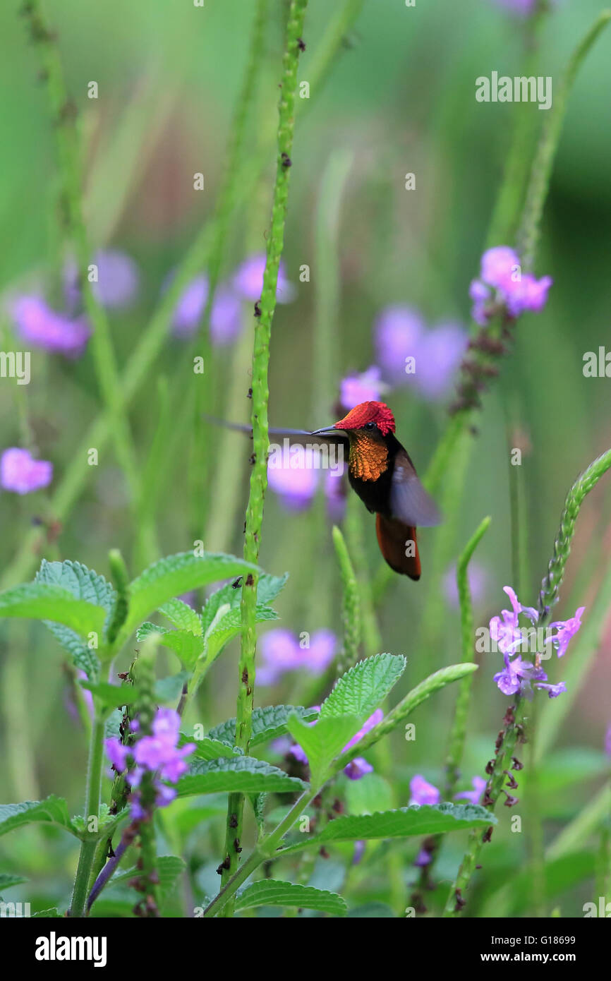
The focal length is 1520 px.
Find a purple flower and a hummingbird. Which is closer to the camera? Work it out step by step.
Purple flower: pixel (514, 641), depth ≈ 49.3 cm
Hummingbird: pixel (379, 480), depth ≈ 64.0 cm
Compare the depths: 49.3 < 64.0
Answer: purple flower
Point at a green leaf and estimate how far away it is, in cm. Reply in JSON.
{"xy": [400, 824], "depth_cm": 47.0}
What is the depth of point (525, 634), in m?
0.498
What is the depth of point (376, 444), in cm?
62.9
